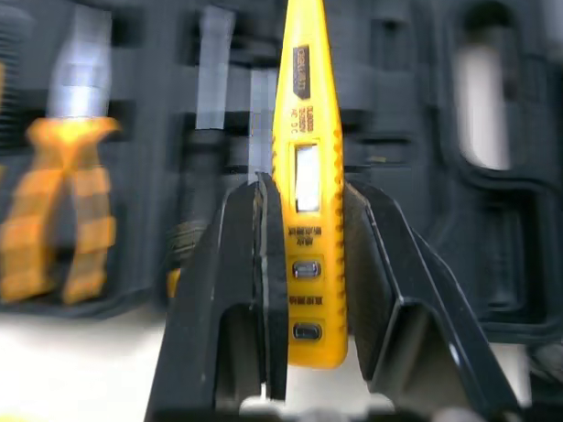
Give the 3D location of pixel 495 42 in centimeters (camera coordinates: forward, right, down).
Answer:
(19.8, 12.0, -9.4)

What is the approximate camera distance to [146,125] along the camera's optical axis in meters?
0.218

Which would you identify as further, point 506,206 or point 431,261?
point 506,206

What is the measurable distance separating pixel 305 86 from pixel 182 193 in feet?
0.428

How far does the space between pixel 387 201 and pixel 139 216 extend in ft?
0.548

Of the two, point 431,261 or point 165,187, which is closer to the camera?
point 431,261

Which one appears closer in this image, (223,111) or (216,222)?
(216,222)

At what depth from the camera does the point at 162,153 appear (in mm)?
211

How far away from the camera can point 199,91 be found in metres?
0.217

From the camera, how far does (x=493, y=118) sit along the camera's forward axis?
7.56 inches

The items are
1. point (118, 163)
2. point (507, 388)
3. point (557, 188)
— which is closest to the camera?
point (507, 388)

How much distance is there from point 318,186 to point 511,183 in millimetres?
138

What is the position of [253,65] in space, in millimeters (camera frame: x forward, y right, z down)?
(214, -17, -87)

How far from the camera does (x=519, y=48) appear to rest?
191 mm

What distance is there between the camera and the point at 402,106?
0.195 m

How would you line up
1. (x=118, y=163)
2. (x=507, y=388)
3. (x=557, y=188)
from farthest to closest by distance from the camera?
(x=118, y=163)
(x=557, y=188)
(x=507, y=388)

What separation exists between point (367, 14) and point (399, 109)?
6.7 centimetres

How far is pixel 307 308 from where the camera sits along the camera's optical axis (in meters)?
0.081

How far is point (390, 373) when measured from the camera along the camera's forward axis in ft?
0.209

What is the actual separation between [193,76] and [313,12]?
0.142m

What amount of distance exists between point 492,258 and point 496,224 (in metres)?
0.017

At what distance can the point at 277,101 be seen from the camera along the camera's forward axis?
9.5 cm

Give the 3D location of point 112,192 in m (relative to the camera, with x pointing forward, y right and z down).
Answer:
(0.213, -0.100, -0.011)
